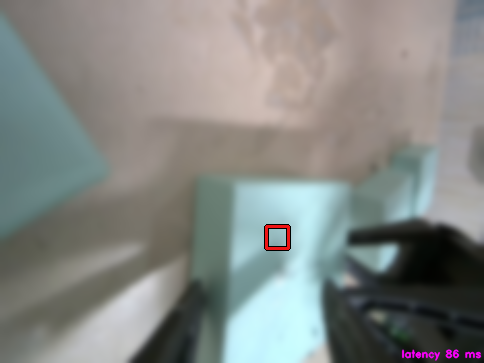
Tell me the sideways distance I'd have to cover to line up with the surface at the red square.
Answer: Right by 0.5 centimetres.
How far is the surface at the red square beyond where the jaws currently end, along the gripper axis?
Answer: About 1.1 centimetres.
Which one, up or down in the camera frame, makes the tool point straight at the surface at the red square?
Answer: Up.
